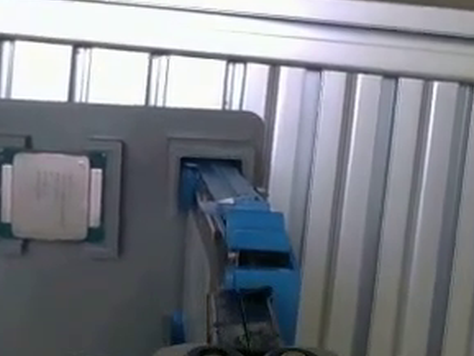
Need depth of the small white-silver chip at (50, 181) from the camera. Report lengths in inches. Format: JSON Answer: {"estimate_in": 12.4}
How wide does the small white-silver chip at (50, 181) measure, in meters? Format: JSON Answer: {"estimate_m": 0.038}
